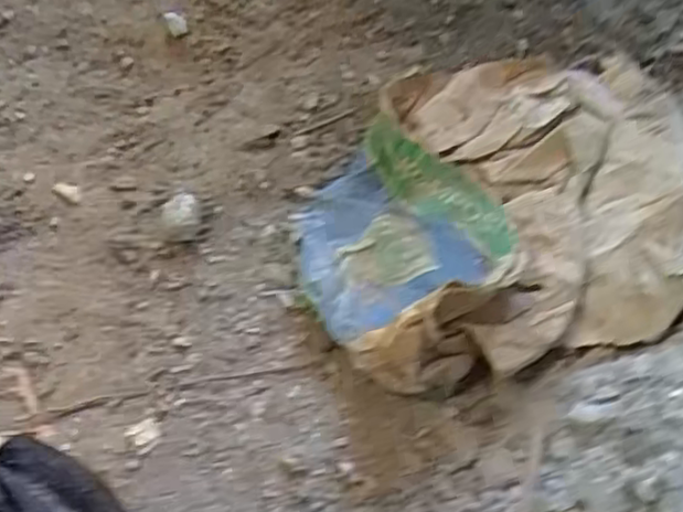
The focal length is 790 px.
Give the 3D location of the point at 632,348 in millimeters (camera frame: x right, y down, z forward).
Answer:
(222, 70, 601)

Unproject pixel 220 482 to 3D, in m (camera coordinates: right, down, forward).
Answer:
(-0.083, 0.155, 0.542)

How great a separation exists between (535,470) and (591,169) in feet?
0.823

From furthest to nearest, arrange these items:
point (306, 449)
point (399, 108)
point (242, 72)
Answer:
point (242, 72) → point (399, 108) → point (306, 449)

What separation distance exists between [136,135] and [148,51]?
10.2 cm

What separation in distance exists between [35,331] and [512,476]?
1.225 feet

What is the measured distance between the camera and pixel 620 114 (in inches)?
26.86

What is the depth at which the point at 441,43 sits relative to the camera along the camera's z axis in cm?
77.7

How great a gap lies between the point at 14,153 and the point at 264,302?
0.944ft

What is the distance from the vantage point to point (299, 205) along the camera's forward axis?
671 mm

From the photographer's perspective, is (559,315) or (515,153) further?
(515,153)

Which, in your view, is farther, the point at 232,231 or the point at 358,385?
the point at 232,231

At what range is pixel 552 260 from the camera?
1.976 feet

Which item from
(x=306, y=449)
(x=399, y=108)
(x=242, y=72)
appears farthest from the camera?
(x=242, y=72)

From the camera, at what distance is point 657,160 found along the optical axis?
651 millimetres

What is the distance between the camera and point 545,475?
0.554 meters

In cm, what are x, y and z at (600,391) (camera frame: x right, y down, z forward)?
(19.0, 9.9, 57.9)

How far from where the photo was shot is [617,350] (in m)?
0.601

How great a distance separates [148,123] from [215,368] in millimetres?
264

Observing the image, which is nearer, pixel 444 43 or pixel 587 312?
pixel 587 312

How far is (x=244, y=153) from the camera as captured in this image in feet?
2.284

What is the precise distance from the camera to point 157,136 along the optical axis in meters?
0.722

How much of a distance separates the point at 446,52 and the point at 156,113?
28.7cm
